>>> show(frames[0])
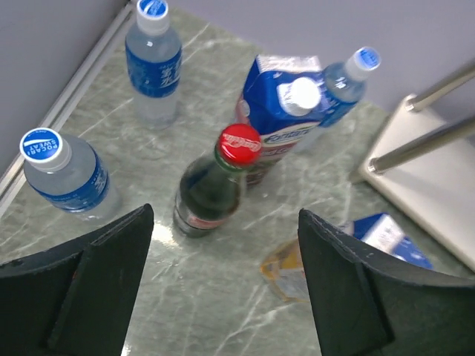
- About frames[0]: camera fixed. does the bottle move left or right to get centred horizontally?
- right
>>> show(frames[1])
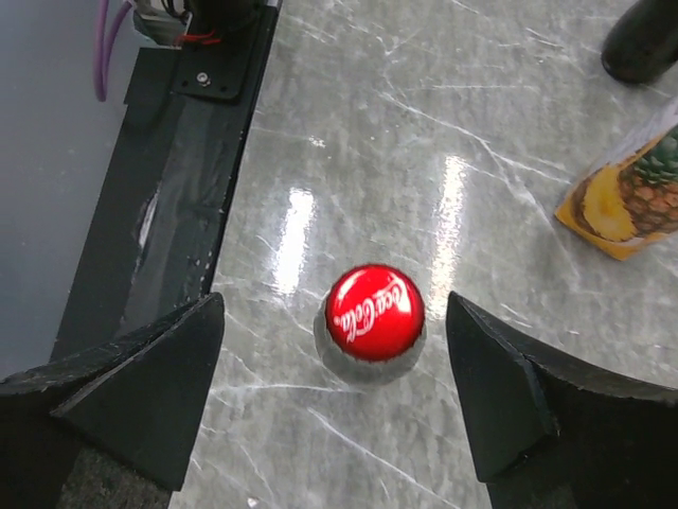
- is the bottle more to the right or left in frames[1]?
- right
